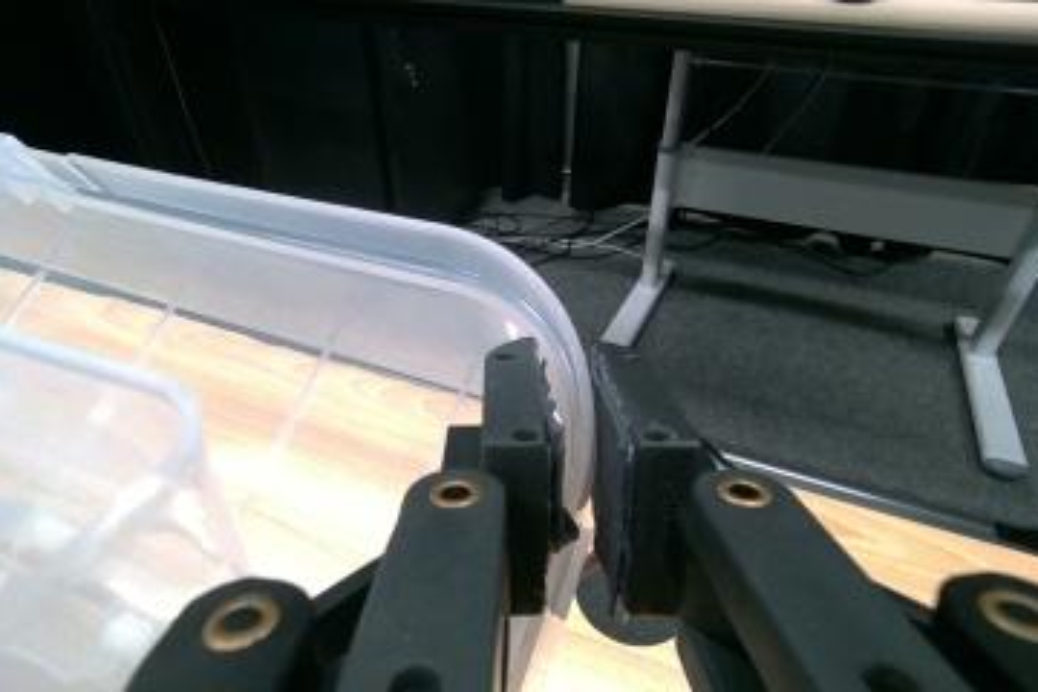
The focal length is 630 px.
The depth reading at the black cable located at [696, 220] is 190.3cm.
